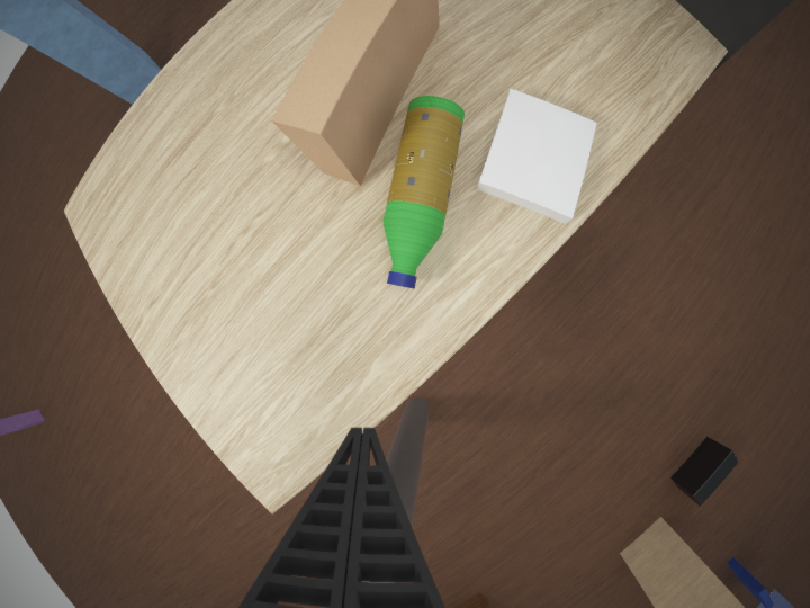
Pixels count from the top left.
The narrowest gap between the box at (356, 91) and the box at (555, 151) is 4.8 inches.
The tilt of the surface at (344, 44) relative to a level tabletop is 0°.
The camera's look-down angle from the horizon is 84°.
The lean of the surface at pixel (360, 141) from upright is 0°.
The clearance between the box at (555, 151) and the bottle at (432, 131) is 1.1 inches.
